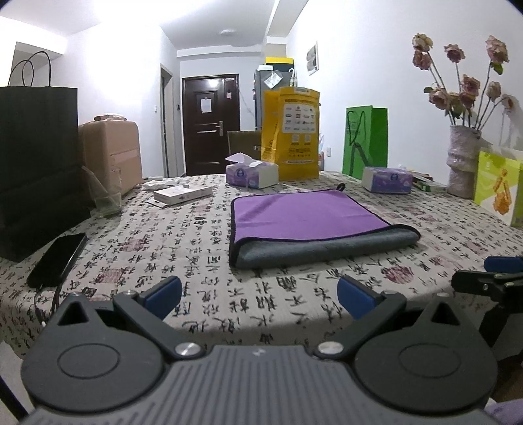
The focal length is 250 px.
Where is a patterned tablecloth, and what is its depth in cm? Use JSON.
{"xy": [170, 251], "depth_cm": 33.8}
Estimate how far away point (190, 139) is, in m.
4.494
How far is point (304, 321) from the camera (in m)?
0.208
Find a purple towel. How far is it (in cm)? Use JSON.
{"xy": [303, 218], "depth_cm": 44.7}
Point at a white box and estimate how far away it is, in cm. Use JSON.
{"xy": [181, 193], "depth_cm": 56.4}
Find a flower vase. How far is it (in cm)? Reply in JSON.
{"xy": [461, 160], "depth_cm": 56.7}
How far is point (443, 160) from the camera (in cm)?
80.1
